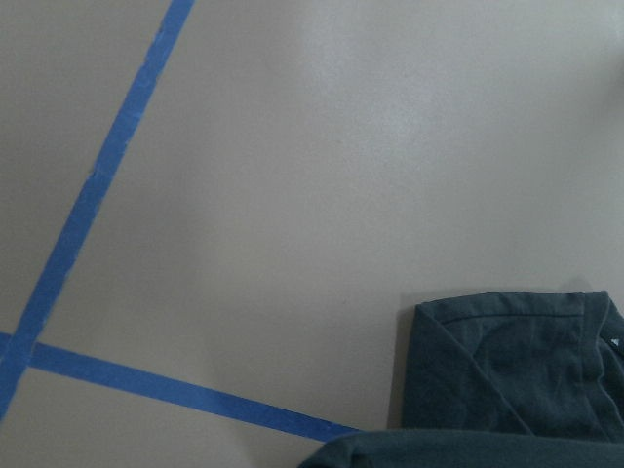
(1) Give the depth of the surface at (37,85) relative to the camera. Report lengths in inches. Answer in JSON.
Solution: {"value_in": 8.1}
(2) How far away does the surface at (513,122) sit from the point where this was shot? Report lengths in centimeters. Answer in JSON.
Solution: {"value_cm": 32.0}
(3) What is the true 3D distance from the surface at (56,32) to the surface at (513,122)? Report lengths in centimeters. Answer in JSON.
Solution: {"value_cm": 28.4}
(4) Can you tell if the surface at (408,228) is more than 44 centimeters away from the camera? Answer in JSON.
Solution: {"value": false}
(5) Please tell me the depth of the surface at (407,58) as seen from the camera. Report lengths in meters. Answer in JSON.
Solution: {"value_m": 0.294}
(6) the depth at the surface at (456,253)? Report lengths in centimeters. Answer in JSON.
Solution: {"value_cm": 28.0}
